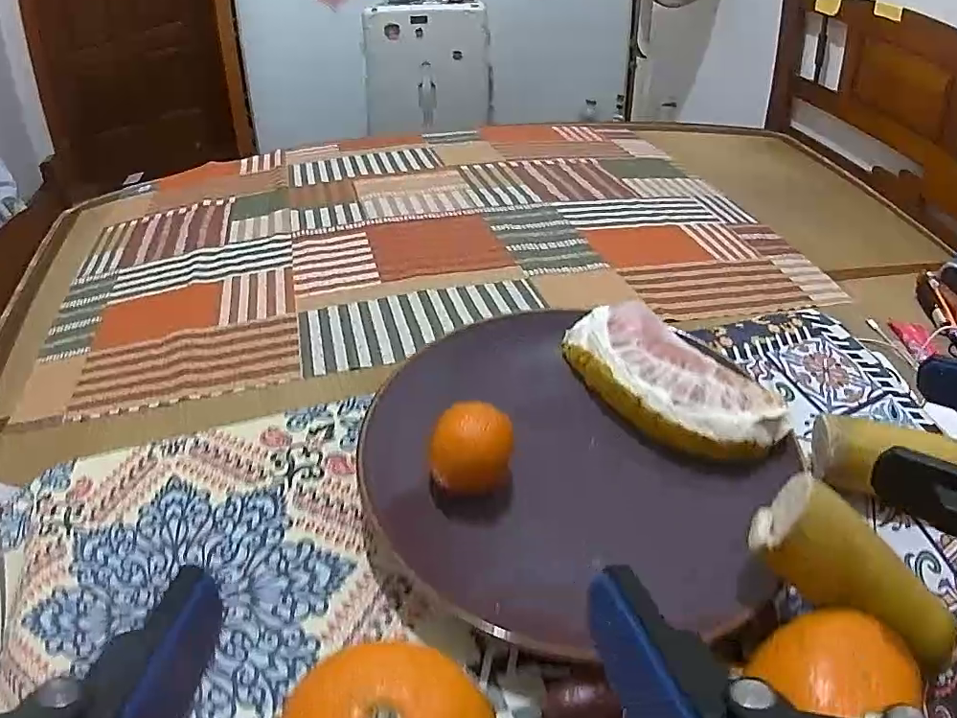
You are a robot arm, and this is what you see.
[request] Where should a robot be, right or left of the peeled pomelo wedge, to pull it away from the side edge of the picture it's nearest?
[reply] left
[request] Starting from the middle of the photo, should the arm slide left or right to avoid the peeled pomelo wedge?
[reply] left
